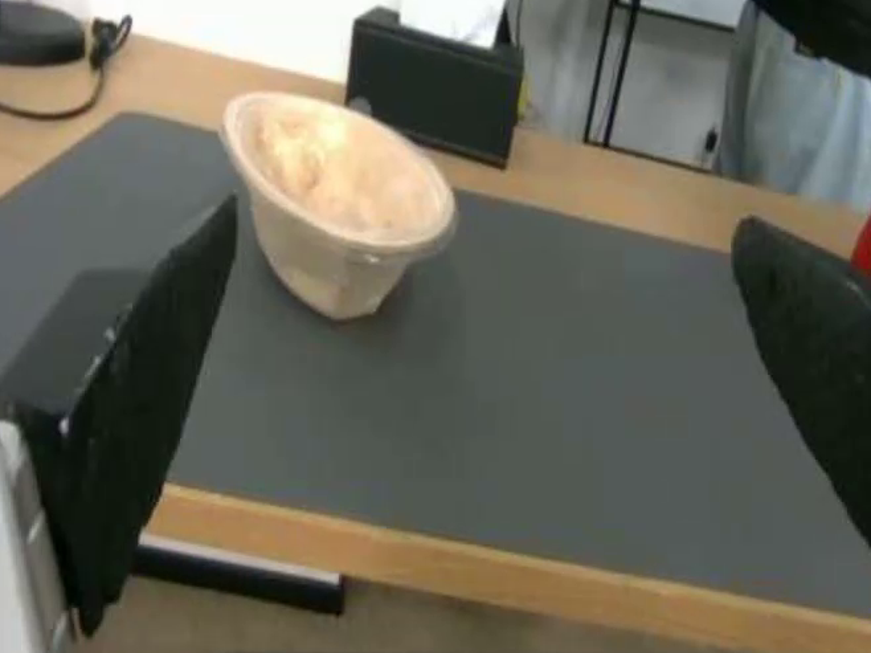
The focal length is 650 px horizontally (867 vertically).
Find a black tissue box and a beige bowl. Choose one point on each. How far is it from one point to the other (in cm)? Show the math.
Black tissue box: pixel (449, 93), depth: about 74.3 cm
Beige bowl: pixel (352, 201), depth: about 50.6 cm
Gap across the image: about 13.3 cm
Depth gap = 74.3 - 50.6 = 23.7 cm
Total distance = sqrt(gap across the image^2 + depth gap^2) = sqrt(13.3^2 + 23.7^2) = 27.2 cm
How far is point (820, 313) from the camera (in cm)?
10.5
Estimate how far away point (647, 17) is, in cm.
329.8
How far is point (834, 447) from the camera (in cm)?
10.4
